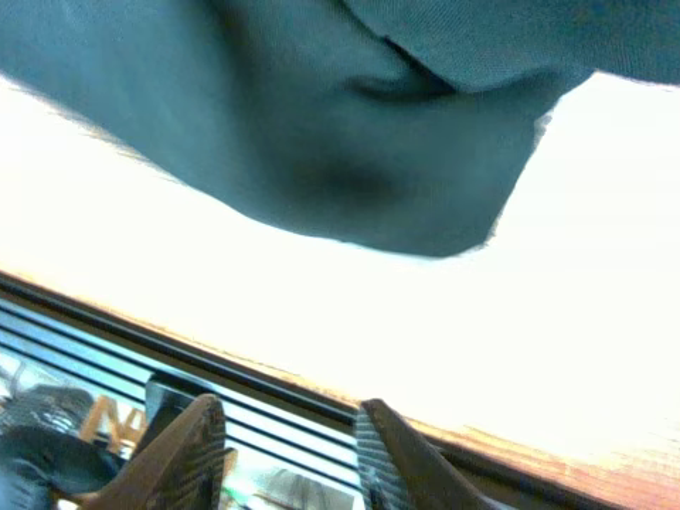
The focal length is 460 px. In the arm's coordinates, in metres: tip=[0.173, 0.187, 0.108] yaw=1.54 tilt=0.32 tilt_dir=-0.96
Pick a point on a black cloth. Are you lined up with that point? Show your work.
Black cloth: pixel (342, 112)
Spot straight below the gripper: (365, 179)
Offset right in the image ≈ -0.012 m
Offset up in the image ≈ 0.026 m
Image right, in the arm's axes = (cos(yaw), sin(yaw)) = (cos(1.54), sin(1.54)) = (0.031, 1.000)
Image up, in the arm's axes = (-sin(yaw), cos(yaw)) = (-1.000, 0.031)
Move = offset right × image right + offset up × image up = -0.012 × (0.031, 1.000) + 0.026 × (-1.000, 0.031) = (-0.026, -0.011) m
Goal = tip + move = (0.173, 0.187) + (-0.026, -0.011) = (0.147, 0.176) m
Length of the move = √((-0.026)² + (-0.011)²) = 0.028 m
Lined up (within 0.02 m)? 0.028 ≥ 0.02, so no
